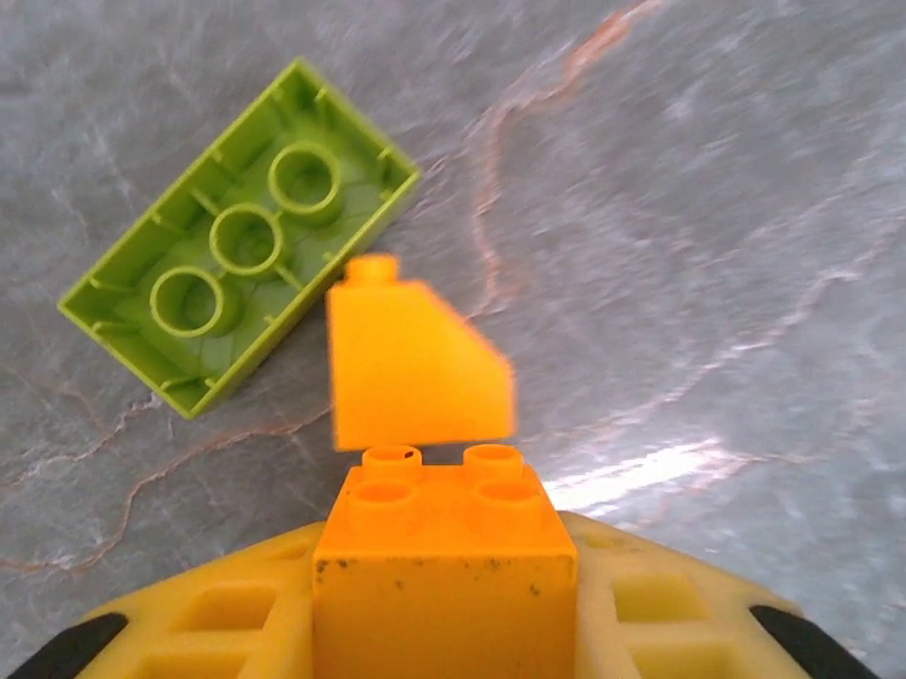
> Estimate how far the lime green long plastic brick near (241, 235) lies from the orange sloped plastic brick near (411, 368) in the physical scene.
44 mm
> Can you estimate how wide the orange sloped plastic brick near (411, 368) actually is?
30 mm
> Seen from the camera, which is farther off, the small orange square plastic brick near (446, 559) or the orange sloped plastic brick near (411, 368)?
the orange sloped plastic brick
